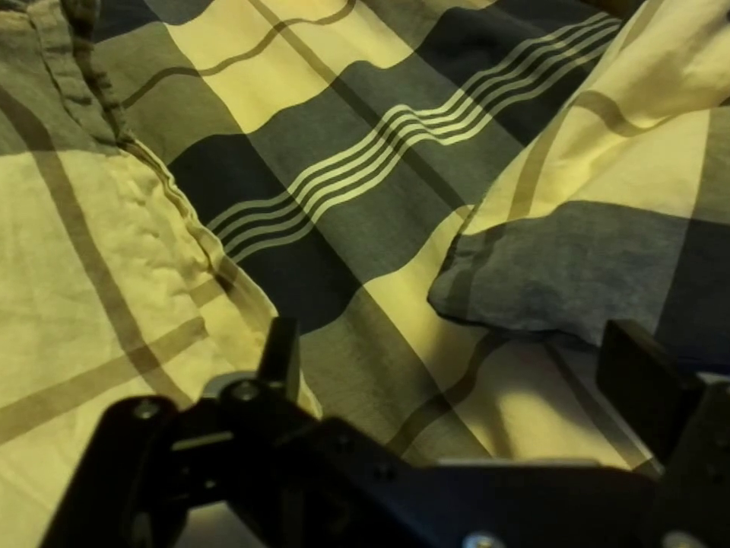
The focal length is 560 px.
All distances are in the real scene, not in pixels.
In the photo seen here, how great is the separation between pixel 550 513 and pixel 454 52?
1.343 feet

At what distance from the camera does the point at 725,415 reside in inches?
4.17

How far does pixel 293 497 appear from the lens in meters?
0.095

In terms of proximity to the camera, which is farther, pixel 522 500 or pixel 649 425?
pixel 649 425

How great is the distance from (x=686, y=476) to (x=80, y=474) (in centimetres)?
9.4

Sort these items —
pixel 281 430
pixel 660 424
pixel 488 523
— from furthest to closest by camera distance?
pixel 660 424 → pixel 281 430 → pixel 488 523

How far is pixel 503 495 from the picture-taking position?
0.088 meters

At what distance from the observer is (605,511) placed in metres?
0.086

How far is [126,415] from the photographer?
0.337 ft

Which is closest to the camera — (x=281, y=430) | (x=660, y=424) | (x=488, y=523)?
(x=488, y=523)

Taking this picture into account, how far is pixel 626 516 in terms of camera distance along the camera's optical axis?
0.085 meters

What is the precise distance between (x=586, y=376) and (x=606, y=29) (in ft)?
0.922

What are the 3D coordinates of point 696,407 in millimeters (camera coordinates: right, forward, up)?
(65, 113, -26)

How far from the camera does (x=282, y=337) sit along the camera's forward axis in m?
0.139

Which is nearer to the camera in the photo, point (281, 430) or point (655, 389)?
point (281, 430)

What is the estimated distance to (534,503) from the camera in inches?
3.44

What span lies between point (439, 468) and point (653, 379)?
77mm

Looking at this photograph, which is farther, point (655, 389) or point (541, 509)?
point (655, 389)

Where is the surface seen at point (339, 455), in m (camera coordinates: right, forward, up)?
(-0.004, 0.088, -0.029)

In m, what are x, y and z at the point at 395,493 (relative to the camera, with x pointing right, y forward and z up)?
(0.004, 0.079, -0.031)

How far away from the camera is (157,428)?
100 mm

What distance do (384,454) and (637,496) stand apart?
0.130 ft
